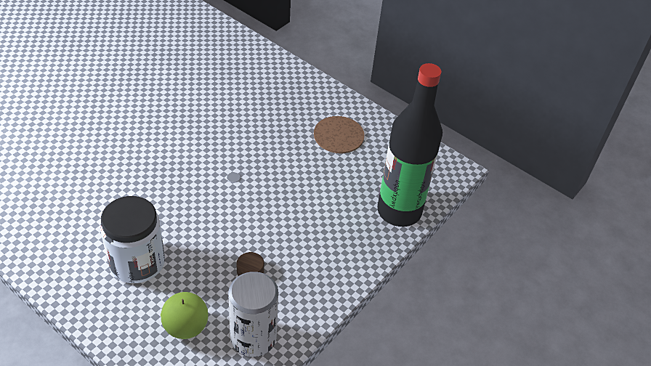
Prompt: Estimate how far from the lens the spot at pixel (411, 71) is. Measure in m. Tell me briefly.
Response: The camera is 2.62 metres from the spot at pixel (411, 71).

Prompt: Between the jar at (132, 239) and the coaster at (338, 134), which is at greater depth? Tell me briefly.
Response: I think the coaster.

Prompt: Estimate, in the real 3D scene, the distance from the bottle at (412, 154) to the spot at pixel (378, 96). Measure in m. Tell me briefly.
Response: ~1.62 metres

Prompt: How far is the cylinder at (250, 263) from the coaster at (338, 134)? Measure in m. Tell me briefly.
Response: My estimate is 0.33 metres.

